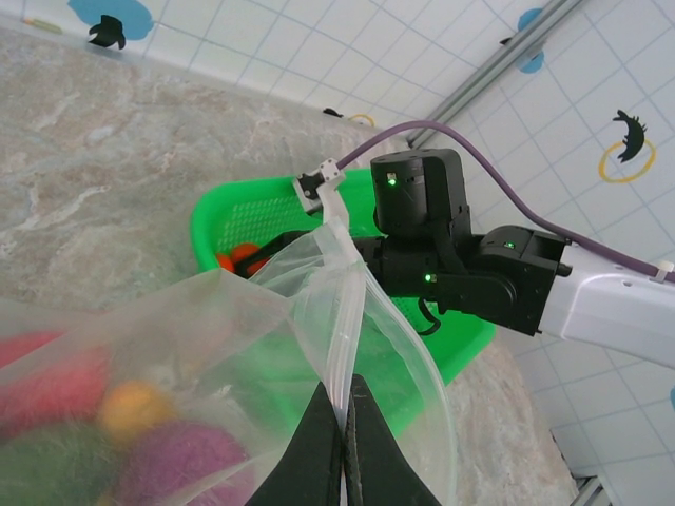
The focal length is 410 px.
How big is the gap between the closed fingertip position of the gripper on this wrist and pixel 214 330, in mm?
231

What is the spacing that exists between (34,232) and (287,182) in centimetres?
22.8

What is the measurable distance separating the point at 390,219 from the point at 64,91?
0.377 metres

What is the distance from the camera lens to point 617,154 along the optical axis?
2.200 ft

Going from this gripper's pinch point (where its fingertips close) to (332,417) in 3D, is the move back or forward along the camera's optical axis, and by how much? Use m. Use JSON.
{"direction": "back", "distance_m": 0.023}

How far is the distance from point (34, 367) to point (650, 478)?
828 mm

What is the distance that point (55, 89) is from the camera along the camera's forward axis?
1.405 feet

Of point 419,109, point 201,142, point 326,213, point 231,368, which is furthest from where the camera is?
point 419,109

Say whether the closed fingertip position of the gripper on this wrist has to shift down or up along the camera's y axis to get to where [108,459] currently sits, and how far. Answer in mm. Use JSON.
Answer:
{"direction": "down", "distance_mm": 99}

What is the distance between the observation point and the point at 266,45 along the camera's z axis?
1.997 ft

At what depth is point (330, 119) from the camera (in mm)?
744

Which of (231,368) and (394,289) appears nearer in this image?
(231,368)

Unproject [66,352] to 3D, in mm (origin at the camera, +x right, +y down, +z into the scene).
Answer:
(-187, 68, 284)

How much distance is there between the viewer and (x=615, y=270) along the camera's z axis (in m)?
0.280

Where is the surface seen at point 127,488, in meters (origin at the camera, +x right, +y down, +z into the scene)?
(-0.131, 0.146, 0.256)

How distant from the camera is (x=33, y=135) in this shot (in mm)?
389

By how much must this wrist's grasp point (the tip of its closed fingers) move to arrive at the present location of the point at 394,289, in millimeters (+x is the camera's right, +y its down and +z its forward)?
(48, -4, 251)

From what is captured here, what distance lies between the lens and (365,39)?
660 millimetres

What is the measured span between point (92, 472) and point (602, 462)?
76.6cm

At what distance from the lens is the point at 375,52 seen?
69.2 cm

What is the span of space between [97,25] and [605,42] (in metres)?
0.767

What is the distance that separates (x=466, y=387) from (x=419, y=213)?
1.249ft

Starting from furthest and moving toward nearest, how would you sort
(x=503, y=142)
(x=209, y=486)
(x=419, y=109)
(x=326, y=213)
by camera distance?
(x=419, y=109), (x=503, y=142), (x=326, y=213), (x=209, y=486)

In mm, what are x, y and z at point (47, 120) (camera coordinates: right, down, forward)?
(-286, -133, 406)

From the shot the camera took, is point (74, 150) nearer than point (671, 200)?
Yes

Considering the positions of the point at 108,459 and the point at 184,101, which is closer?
the point at 108,459

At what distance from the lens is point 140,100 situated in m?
0.491
